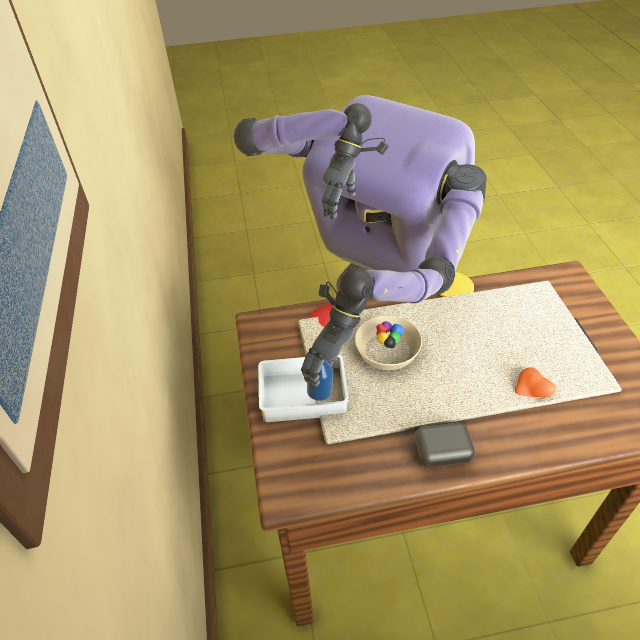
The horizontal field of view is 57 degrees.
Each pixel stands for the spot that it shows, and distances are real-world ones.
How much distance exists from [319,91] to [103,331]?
3.550 m

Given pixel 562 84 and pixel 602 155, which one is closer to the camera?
pixel 602 155

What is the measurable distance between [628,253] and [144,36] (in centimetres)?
244.9

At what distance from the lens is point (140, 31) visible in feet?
7.754

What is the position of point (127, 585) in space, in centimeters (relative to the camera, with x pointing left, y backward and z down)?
(32.0, -98.0, 44.2)

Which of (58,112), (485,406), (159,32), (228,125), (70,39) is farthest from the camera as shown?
(228,125)

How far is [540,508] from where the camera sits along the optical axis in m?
2.006

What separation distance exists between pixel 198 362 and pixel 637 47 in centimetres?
429.5

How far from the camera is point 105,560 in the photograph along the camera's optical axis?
2.910 ft

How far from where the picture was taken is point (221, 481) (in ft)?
6.936

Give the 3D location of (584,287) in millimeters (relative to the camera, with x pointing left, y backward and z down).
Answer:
(-756, -1683, -93)

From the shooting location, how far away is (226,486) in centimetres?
210.0

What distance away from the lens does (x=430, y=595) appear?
1823mm

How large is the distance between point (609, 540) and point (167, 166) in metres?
2.175

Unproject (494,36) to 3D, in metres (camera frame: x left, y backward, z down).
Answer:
(-1.414, -4.773, -2.297)

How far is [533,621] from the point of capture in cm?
176.3

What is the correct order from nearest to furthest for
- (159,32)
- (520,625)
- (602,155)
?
(520,625), (159,32), (602,155)

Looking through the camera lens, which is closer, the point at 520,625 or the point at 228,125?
the point at 520,625

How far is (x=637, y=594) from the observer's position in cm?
180.6

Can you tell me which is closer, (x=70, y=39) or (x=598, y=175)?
(x=70, y=39)

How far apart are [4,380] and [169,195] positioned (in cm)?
199.8

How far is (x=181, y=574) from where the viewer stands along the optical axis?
145.0 cm

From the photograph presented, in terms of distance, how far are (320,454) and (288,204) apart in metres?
2.156
